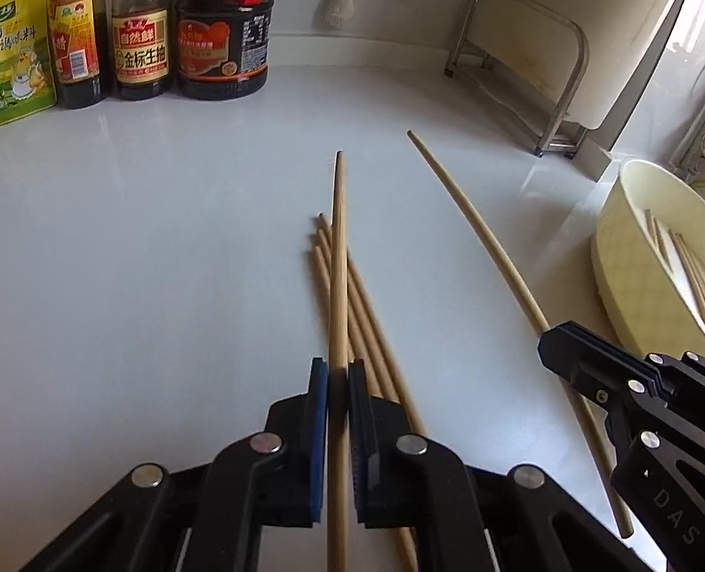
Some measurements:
need distance the surface at (124, 229) to the surface at (571, 64)
I need it in mm. -> The distance of the surface at (124, 229) from the surface at (571, 64) is about 458 millimetres.
Estimate the distance that separates the surface at (152, 177) and the surface at (194, 504). I need it in mm. -> Straight-line distance, the surface at (152, 177) to the surface at (194, 504): 263 millimetres.
how far away is the surface at (402, 121) from the camera in this shot
I need it in mm. -> The surface at (402, 121) has a depth from the camera of 377 millimetres.
Ranking the surface at (194, 504) and the surface at (84, 470) by distance from the camera, which comes out farther? -> Of the surface at (194, 504) and the surface at (84, 470), the camera is farther from the surface at (84, 470).
From the camera's point of view, which is nearer: the surface at (124, 229) or the surface at (571, 64)? -> Comparing the surface at (124, 229) and the surface at (571, 64), the smaller distance from the camera belongs to the surface at (124, 229).
What distance is the surface at (87, 296) from the camera at in mm? -> Measured from the camera, the surface at (87, 296) is 189 millimetres away.
Distance, the surface at (84, 470) to the surface at (87, 296) in mm? -> The straight-line distance between the surface at (84, 470) and the surface at (87, 296) is 105 millimetres.
